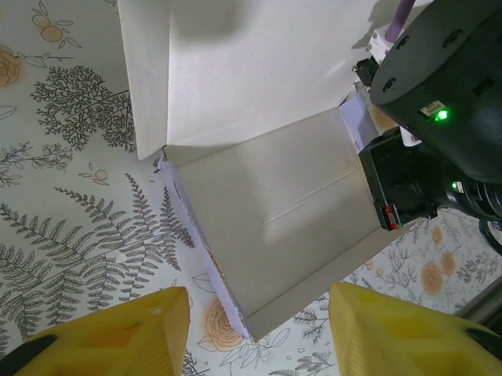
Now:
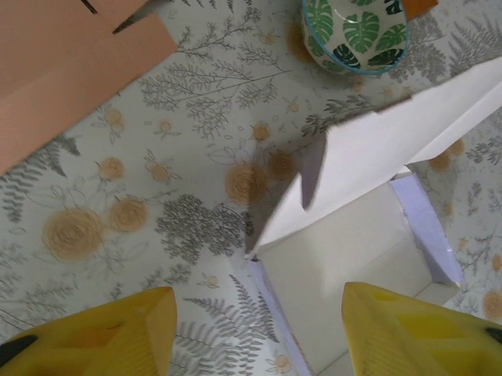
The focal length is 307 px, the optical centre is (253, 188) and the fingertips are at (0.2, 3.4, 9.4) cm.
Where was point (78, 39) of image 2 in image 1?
out of view
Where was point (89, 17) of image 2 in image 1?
out of view
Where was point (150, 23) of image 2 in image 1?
out of view
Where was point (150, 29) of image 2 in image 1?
out of view
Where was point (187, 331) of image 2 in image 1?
[51, 231]
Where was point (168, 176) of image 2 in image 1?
[62, 39]
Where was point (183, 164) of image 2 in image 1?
[86, 31]
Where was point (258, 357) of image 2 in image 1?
[149, 283]
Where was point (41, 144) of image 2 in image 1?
out of view
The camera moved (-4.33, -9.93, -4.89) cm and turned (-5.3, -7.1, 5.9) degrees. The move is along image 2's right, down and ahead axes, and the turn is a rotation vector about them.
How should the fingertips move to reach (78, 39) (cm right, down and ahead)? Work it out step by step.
Match in image 1: out of view, so can't triangulate
Depth ≈ 23.4 cm
Right of the camera ≈ -13.5 cm
Down from the camera ≈ -11.5 cm
Offset = (right, down, depth) - fingertips = (-13.5, -11.5, 23.4) - (0.2, 3.4, 9.4) = (-13.7, -14.9, 14.0) cm
Is that point where the fingertips would close? no
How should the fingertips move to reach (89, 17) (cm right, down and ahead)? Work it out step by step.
Match in image 1: out of view, so can't triangulate
Depth ≈ 23.9 cm
Right of the camera ≈ -13.0 cm
Down from the camera ≈ -13.5 cm
Offset = (right, down, depth) - fingertips = (-13.0, -13.5, 23.9) - (0.2, 3.4, 9.4) = (-13.2, -16.9, 14.5) cm
Is that point where the fingertips would close? no
